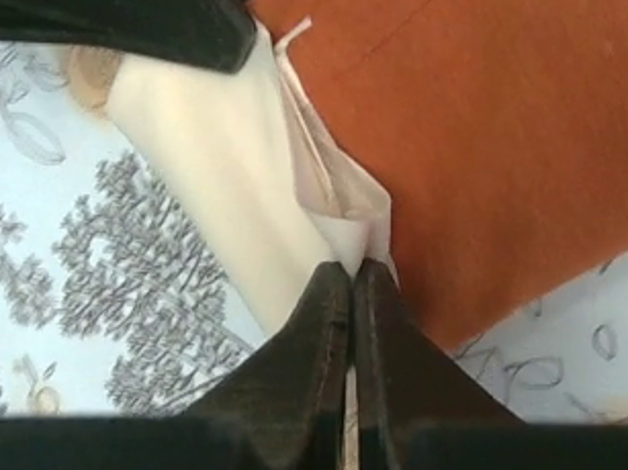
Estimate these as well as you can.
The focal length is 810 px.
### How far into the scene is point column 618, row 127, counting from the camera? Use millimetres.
It's 130mm away.

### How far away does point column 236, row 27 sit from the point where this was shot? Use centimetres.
It's roughly 15.1cm from the lens.

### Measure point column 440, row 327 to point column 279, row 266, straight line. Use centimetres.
3.3cm

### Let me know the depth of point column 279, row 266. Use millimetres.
It's 159mm away.

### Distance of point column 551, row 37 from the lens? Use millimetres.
133mm, roughly.

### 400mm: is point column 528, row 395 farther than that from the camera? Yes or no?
No

